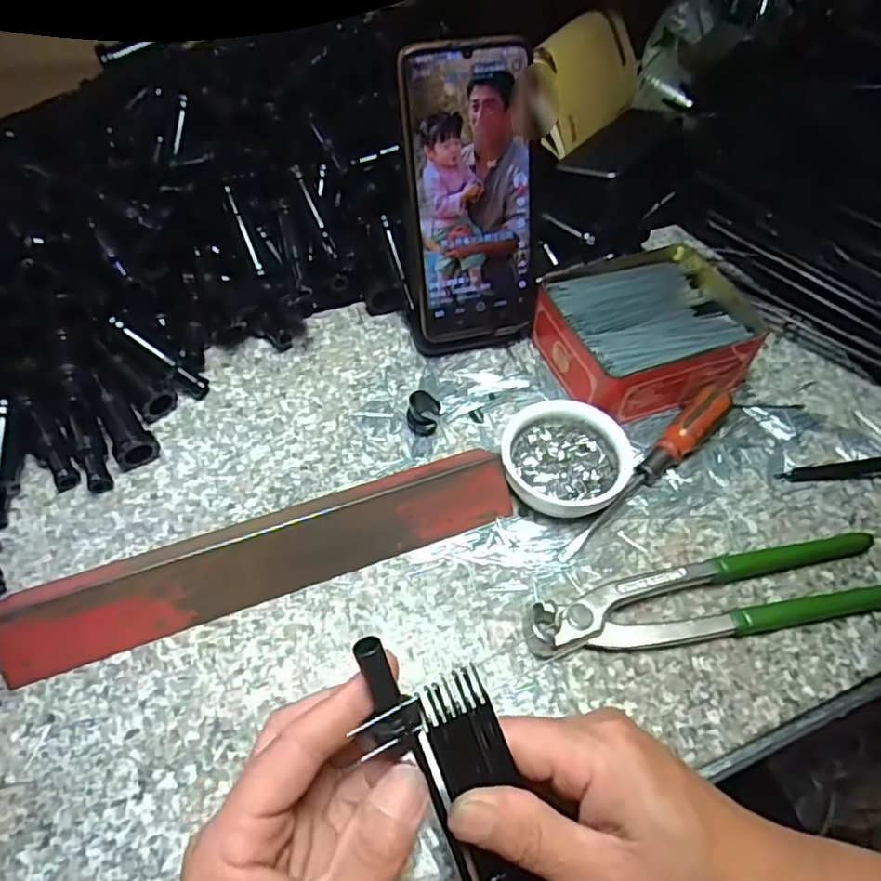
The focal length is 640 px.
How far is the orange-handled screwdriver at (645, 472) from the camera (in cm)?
37.4
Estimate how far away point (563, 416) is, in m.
0.362
